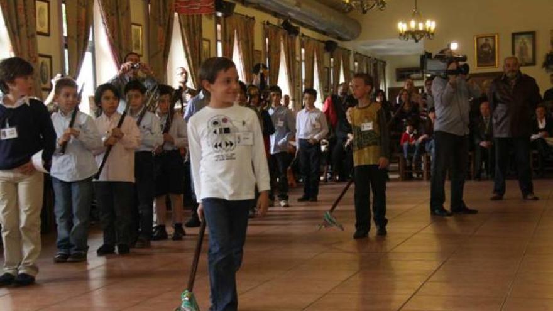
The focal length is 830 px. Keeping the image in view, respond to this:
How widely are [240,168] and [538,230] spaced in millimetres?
3881

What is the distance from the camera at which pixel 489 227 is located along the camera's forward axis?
24.1 ft

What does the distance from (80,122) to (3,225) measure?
46.2 inches

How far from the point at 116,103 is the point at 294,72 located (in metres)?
13.2

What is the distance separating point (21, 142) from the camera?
5.33 m

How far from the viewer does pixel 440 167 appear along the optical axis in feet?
27.3

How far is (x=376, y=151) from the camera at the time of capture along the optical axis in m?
6.99

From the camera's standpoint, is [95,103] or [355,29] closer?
[95,103]

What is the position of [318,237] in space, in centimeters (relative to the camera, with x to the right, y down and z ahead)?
(37, 71, 717)

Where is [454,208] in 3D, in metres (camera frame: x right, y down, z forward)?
(1.83, 0.54, 8.52)

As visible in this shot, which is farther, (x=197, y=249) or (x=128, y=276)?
(x=128, y=276)

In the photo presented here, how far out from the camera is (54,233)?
8352mm

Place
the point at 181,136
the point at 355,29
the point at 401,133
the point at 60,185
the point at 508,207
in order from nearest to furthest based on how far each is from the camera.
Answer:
the point at 60,185
the point at 181,136
the point at 508,207
the point at 401,133
the point at 355,29

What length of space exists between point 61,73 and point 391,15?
1320cm

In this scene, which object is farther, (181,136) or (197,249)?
(181,136)

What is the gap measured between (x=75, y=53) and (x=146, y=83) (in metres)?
3.83

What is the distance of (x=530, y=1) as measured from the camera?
20703 mm

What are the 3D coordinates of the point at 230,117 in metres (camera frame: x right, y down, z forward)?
(-0.23, -0.19, 4.04)

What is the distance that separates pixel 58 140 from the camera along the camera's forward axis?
6.12 metres

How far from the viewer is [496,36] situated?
20.9 m

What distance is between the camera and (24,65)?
5.38 metres

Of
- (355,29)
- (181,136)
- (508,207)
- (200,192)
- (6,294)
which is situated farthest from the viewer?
(355,29)

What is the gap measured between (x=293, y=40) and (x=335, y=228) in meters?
12.4
